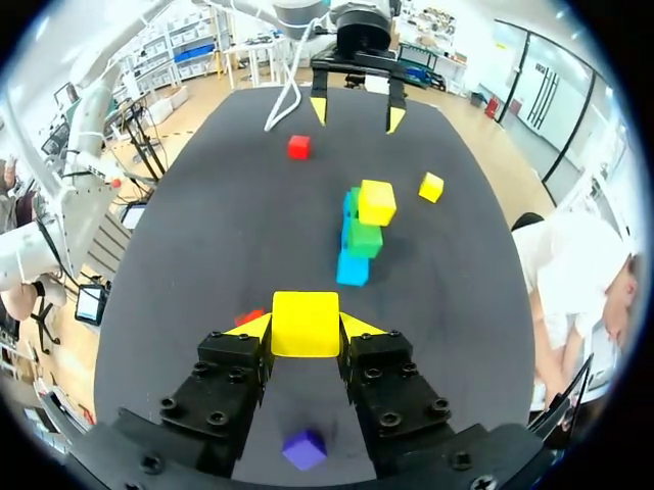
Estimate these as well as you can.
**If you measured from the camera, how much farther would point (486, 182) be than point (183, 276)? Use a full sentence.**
The extra depth of point (486, 182) over point (183, 276) is 4.6 in.

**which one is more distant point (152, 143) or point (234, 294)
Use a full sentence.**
Measured from the camera, the farther of point (152, 143) and point (234, 294) is point (152, 143).

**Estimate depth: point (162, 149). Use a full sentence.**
The distance from the camera to point (162, 149) is 65.3 in.

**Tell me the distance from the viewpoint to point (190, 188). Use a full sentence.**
The range from the camera to point (190, 188) is 12.4 in.

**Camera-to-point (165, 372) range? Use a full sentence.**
The scene depth at point (165, 372) is 6.7 in.

